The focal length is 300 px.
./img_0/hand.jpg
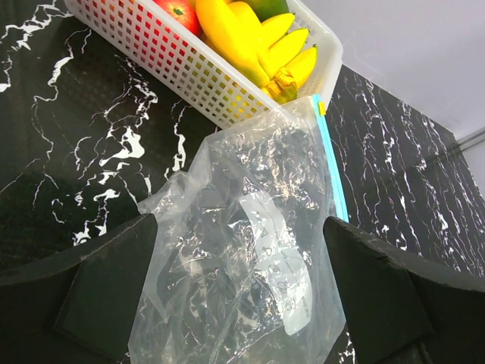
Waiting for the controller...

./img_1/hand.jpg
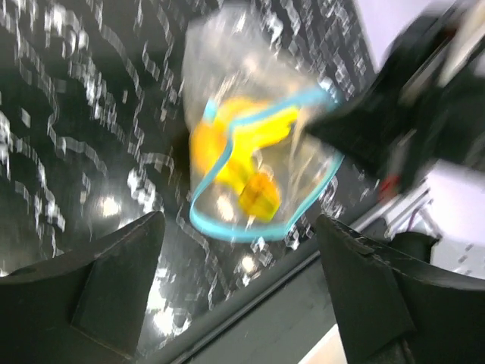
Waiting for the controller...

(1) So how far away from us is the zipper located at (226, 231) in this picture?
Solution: Its depth is about 334 millimetres.
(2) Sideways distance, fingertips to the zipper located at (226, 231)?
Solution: Looks like 18 millimetres to the left.
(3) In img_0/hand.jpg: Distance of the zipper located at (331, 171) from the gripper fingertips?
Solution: I'd put it at 189 millimetres.
